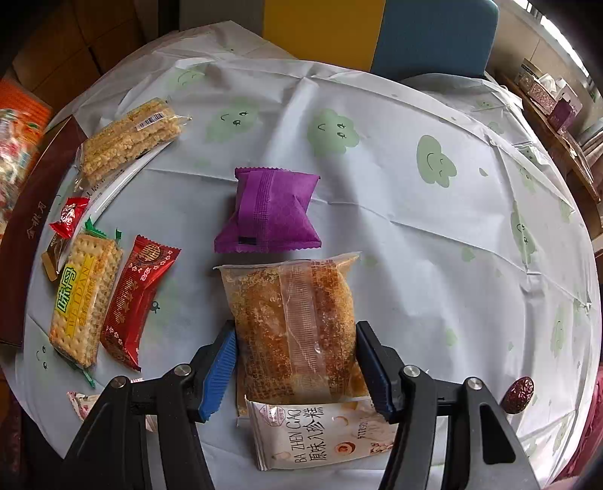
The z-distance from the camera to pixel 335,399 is ninety-three millimetres.
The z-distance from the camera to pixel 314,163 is one hundred fifty-nine millimetres.
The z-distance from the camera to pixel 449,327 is one hundred twenty-two millimetres.
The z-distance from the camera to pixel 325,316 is one hundred one millimetres.
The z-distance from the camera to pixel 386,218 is one hundred forty-six millimetres.
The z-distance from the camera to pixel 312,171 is one hundred fifty-six millimetres.
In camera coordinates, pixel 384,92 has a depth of two hundred millimetres.
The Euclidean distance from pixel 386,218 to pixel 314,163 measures sixty-five millimetres.
